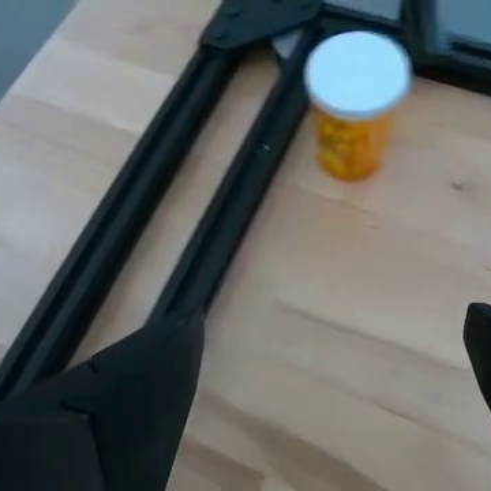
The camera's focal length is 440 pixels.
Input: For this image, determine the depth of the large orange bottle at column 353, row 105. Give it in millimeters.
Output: 194 mm
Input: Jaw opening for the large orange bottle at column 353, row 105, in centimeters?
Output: 4.2 cm
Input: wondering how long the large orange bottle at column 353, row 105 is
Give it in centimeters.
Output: 7.4 cm
